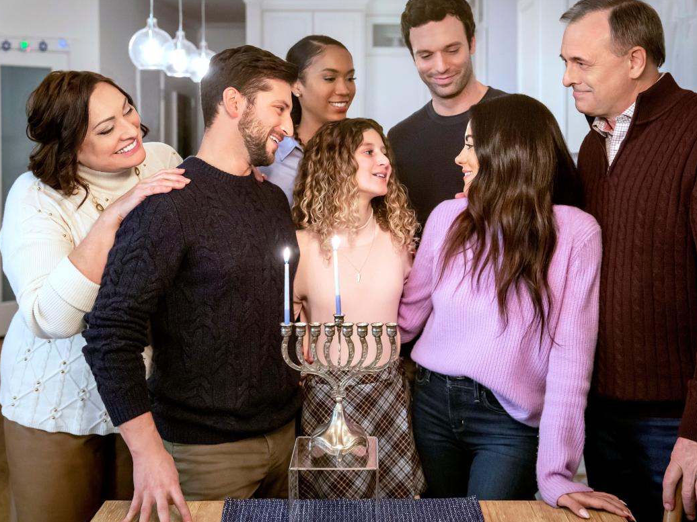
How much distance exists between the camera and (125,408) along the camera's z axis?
1.31 metres

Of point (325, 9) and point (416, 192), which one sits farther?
point (325, 9)

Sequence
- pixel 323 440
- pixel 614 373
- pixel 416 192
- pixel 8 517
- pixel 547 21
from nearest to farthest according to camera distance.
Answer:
pixel 323 440 < pixel 614 373 < pixel 416 192 < pixel 8 517 < pixel 547 21

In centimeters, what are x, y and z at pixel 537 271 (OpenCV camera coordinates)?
(41, 2, 154)

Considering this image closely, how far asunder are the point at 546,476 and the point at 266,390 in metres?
0.61

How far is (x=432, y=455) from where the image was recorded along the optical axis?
5.55ft

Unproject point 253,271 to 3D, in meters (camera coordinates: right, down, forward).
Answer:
(-0.20, 0.02, 1.52)

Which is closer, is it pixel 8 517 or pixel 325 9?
pixel 8 517

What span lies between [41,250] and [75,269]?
18 cm

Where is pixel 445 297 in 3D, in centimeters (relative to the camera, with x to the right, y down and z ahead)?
(23, 9, 166)

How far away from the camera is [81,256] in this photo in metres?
1.45

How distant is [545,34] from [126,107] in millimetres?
2760

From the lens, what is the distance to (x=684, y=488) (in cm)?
134

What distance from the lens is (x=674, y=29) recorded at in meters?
2.51

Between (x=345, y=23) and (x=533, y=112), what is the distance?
6808 mm

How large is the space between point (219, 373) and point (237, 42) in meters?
8.86

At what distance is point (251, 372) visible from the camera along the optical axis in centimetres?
152

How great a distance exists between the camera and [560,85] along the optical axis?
3.59 metres

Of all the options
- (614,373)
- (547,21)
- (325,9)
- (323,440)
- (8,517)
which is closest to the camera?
(323,440)

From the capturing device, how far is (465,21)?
247cm

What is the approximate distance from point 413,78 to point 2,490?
20.5 feet

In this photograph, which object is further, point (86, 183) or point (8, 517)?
point (8, 517)

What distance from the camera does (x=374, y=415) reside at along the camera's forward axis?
68.1 inches
